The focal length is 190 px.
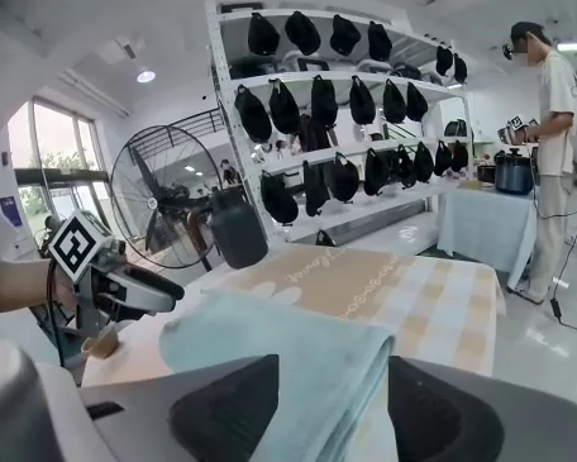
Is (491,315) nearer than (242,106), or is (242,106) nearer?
(491,315)

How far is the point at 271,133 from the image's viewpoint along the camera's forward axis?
34.95 inches

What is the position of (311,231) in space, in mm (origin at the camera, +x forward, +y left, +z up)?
(1045, -127, 2)

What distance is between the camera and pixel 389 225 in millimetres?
1937

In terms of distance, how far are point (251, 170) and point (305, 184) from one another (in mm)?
266

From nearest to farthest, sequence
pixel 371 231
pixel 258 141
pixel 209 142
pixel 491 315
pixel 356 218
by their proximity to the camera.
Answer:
pixel 491 315 < pixel 258 141 < pixel 356 218 < pixel 371 231 < pixel 209 142

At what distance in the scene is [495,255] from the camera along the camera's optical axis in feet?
2.543

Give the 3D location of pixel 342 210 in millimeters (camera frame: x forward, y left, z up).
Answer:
(1089, -310, 124)

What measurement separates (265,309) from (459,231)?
58.28 inches

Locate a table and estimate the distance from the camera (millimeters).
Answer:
[490,227], 796 millimeters

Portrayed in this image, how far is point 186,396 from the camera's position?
0.159ft

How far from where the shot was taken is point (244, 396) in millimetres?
63

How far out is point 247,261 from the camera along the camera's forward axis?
1.767 feet

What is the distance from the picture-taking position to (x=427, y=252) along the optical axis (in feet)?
4.566

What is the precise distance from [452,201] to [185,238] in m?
1.770

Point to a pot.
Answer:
(515,170)

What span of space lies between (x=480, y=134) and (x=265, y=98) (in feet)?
17.724

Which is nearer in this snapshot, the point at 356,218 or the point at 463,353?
the point at 463,353

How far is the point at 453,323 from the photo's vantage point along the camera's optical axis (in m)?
0.157
